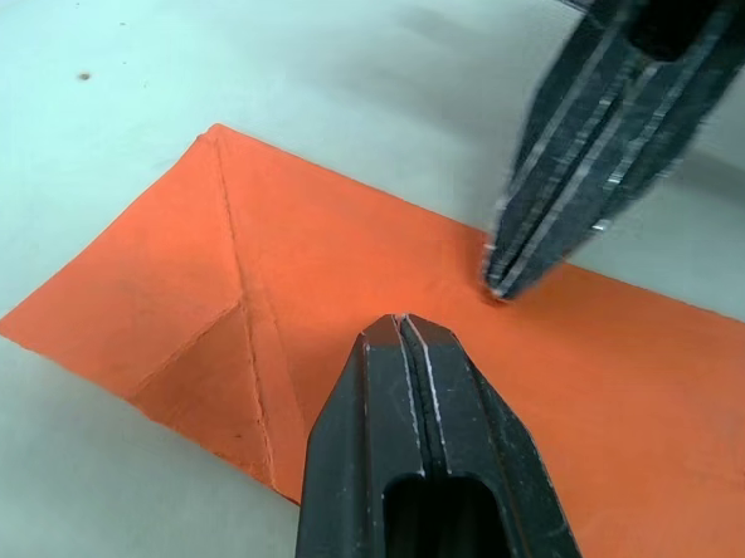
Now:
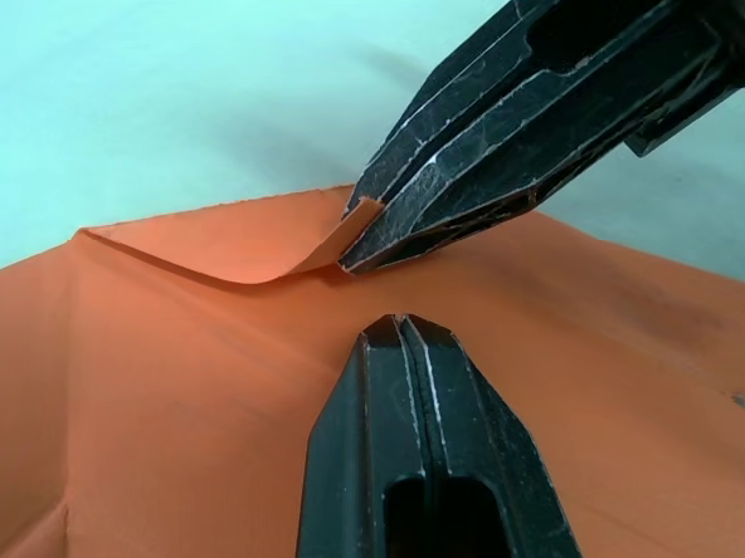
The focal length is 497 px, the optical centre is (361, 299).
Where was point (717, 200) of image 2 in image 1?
out of view
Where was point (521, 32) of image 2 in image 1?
moved
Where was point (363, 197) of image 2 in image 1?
moved
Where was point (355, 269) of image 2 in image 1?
moved
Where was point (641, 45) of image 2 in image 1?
moved
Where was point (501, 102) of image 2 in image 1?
moved
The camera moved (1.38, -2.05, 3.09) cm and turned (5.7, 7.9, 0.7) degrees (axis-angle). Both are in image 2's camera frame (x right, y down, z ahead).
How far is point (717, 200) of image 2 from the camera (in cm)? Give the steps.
Same point in image 1: out of view, so can't triangulate
Depth ≈ 14.1 cm
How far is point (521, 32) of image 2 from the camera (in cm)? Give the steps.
Same point in image 1: it moved, so can't triangulate
Depth ≈ 8.4 cm
